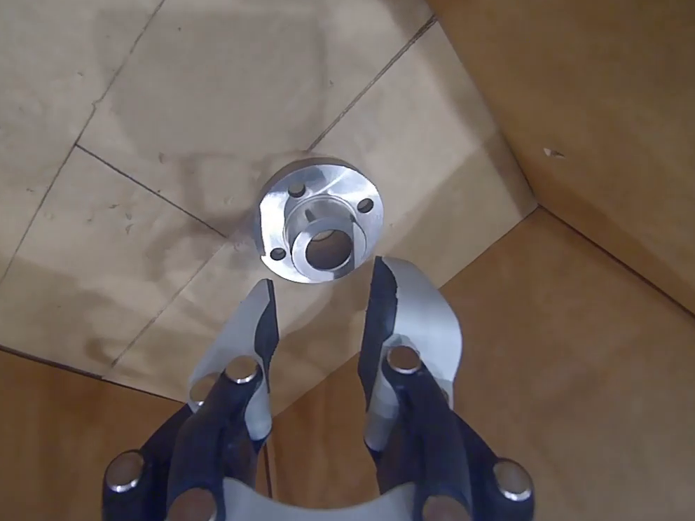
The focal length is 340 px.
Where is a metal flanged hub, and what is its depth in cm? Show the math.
Location: (319, 222)
Endpoints: (257, 221), (382, 221)
Size in pixels = 382 - 257 = 125 px
Actual size ~ 5.3 cm
Distance = focal length * actual size / size in pixels = 340 * 5.3 / 125 = 14.4 cm
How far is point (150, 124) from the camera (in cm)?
11.0
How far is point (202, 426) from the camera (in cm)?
7.4
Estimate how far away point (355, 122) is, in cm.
12.5
